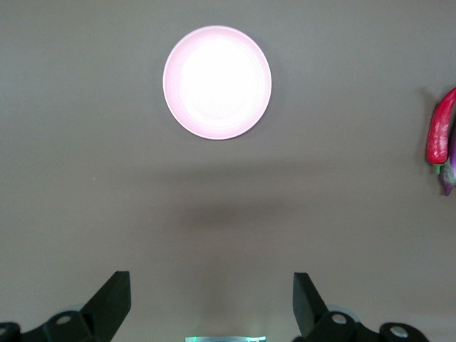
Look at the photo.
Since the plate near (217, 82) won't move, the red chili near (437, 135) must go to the left in the image to meet it.
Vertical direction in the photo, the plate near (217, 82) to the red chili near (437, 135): down.
